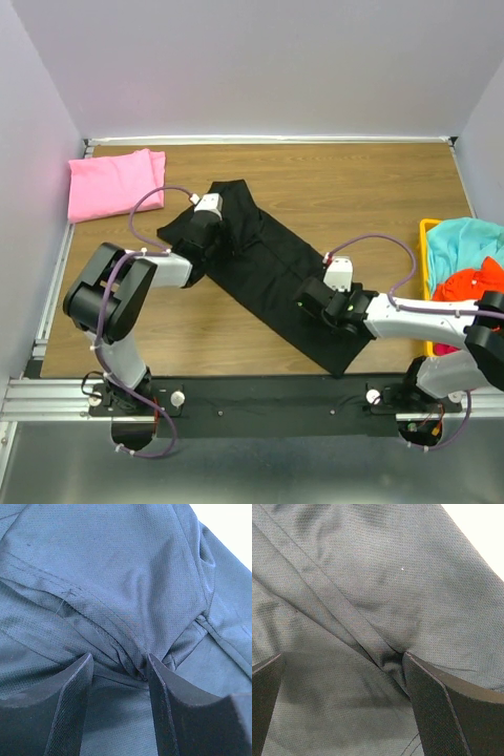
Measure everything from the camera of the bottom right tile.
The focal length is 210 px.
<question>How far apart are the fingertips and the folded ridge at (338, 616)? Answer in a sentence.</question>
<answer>The straight-line distance between the gripper tips and the folded ridge at (338, 616) is 1.2 in.</answer>
